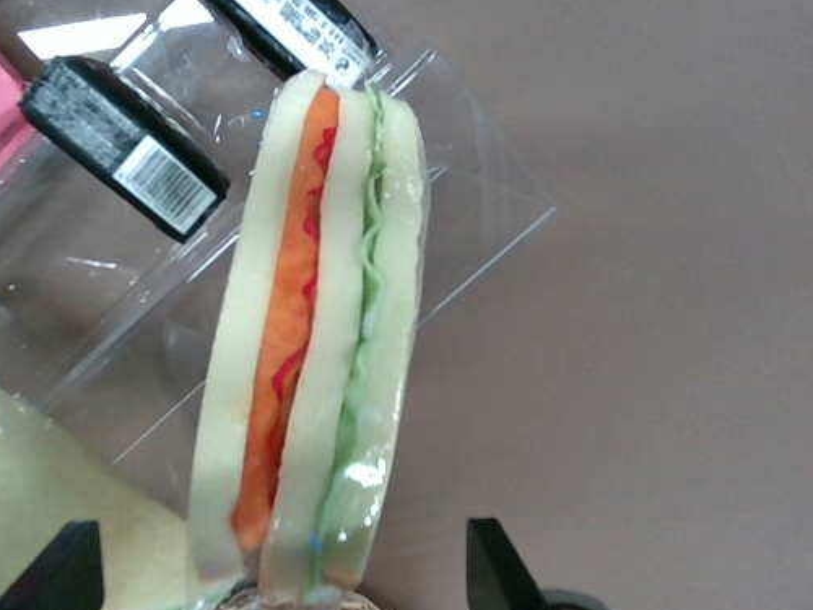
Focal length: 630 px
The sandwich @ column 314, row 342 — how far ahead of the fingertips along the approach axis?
0.016 m
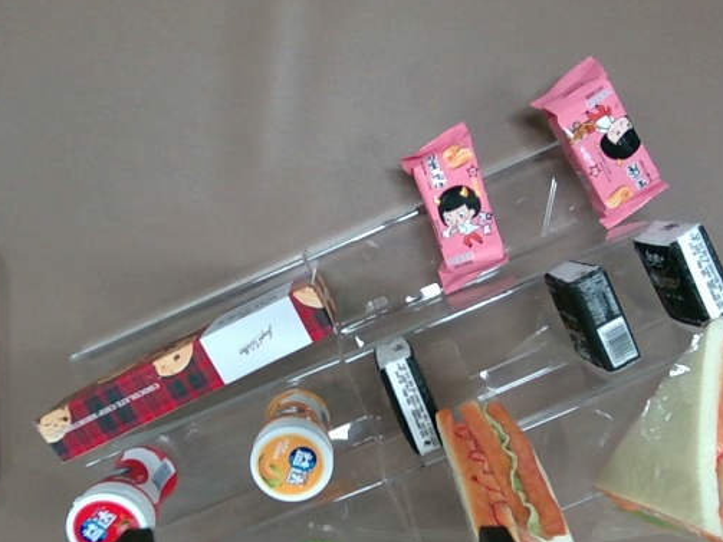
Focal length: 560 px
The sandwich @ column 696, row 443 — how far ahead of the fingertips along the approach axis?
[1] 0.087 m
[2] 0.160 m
[2] 0.160 m
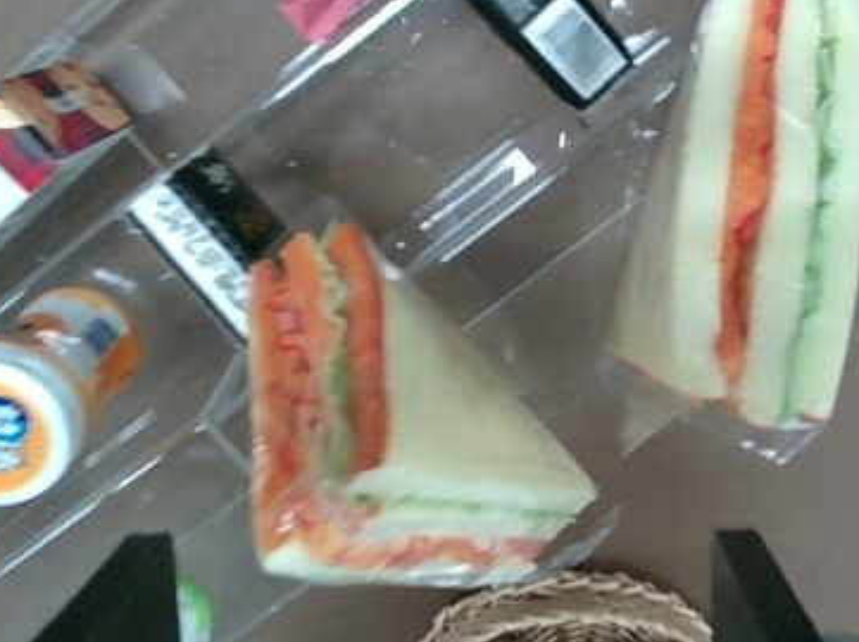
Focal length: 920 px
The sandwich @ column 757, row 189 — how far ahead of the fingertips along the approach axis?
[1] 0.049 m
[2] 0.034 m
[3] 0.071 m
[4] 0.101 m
[4] 0.101 m
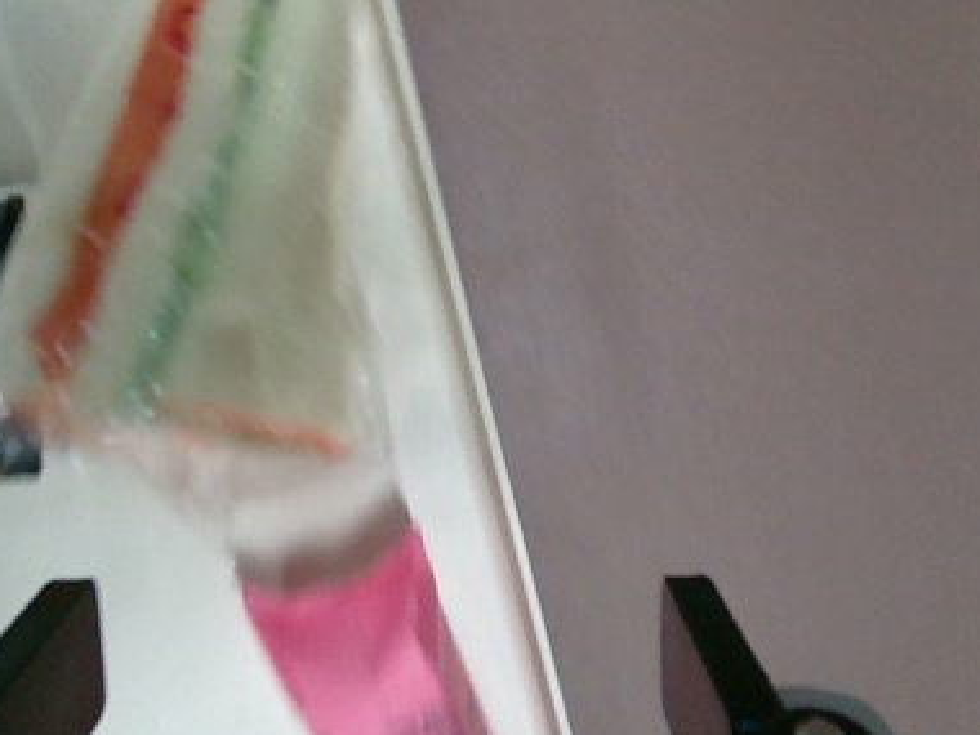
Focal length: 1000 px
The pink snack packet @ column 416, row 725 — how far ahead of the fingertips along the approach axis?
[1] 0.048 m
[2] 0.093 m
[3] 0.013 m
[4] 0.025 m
[2] 0.093 m
